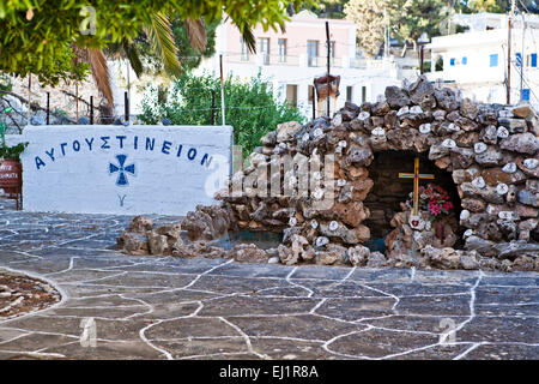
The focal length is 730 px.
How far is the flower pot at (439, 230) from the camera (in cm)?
1032.0
